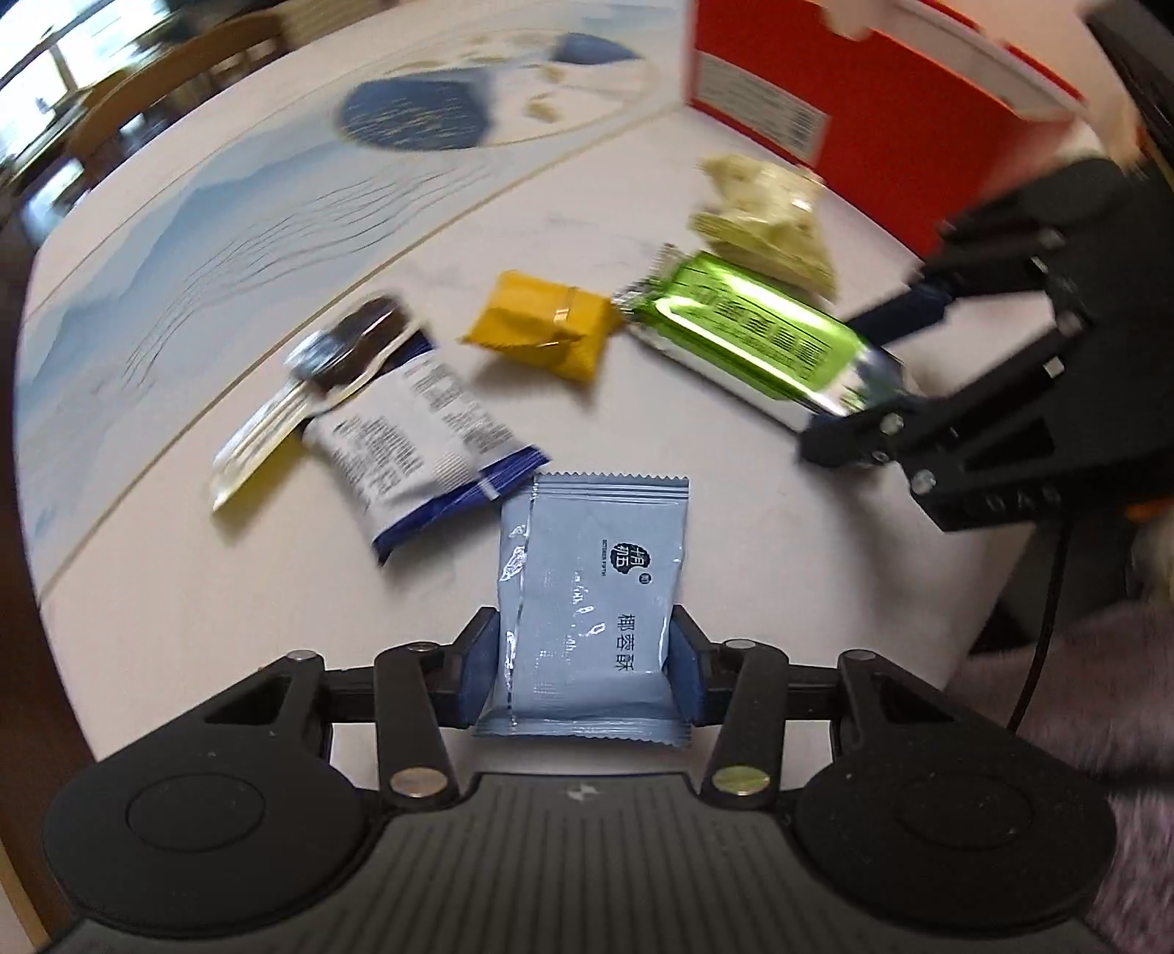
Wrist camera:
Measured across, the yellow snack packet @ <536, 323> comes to 47 millimeters.
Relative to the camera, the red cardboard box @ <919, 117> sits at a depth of 185 millimeters.
